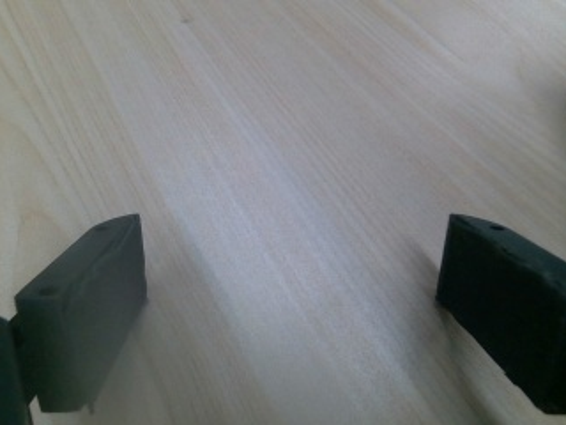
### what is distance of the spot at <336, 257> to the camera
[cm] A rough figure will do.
It's roughly 11 centimeters from the lens.

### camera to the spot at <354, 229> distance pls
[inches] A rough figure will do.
Somewhere near 4 inches.

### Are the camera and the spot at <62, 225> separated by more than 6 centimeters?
yes

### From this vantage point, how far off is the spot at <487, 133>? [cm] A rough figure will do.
I'd estimate 13 centimeters.

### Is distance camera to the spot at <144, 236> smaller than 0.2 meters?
yes

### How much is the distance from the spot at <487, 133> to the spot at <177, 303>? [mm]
It's about 113 millimeters.

